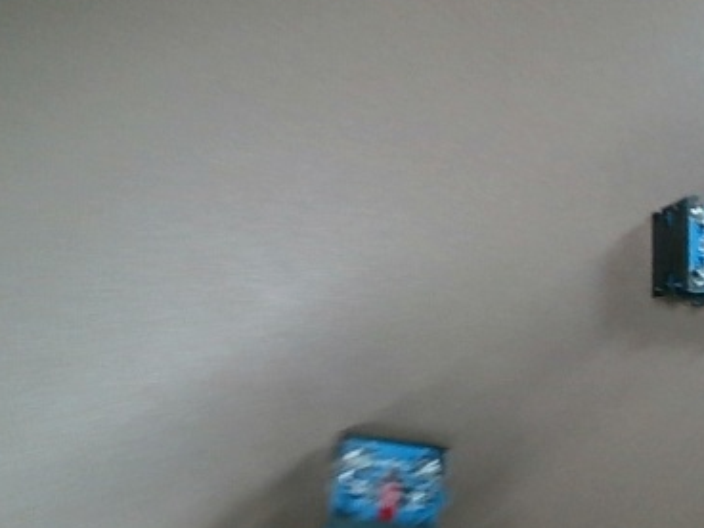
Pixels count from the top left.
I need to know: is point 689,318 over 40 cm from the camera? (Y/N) N.
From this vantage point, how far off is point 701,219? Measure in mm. 246
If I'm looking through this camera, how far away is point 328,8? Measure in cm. 27.0
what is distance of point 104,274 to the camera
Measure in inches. 10.0
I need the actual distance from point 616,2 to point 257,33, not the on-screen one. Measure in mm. 137
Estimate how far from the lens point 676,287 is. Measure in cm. 25.1
